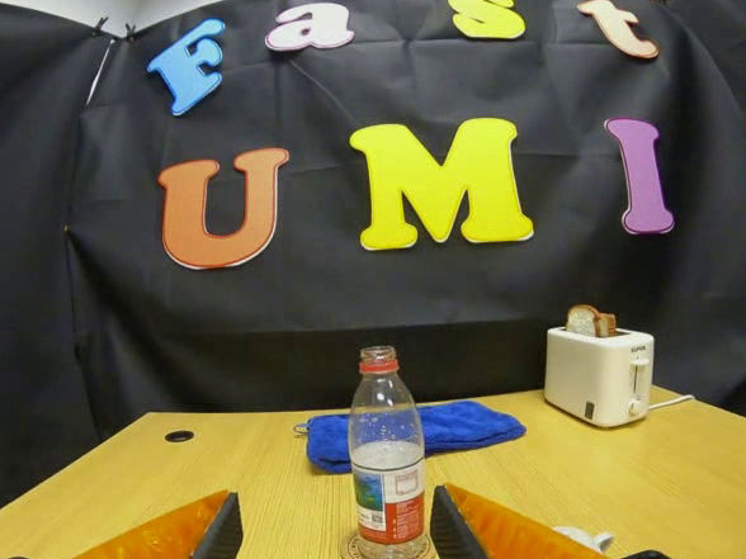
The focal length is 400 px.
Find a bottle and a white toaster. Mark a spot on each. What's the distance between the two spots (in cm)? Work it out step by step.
Bottle: pixel (387, 431), depth ≈ 28.3 cm
White toaster: pixel (595, 380), depth ≈ 54.1 cm
Offset in the image plane ≈ 36.5 cm
Depth offset = 54.1 − 28.3 = 25.8 cm
Straight-line distance = √(offset in the image plane² + depth offset²) = √(36.5² + 25.8²) = 44.7 cm
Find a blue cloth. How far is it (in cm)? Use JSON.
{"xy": [466, 425], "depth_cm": 57.6}
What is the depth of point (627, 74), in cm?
57.9
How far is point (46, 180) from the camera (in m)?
0.672
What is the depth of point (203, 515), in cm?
12.6
